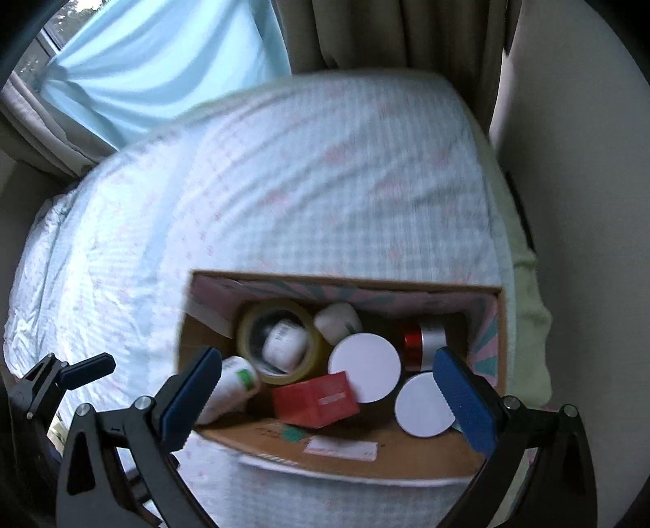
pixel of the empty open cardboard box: no empty open cardboard box visible
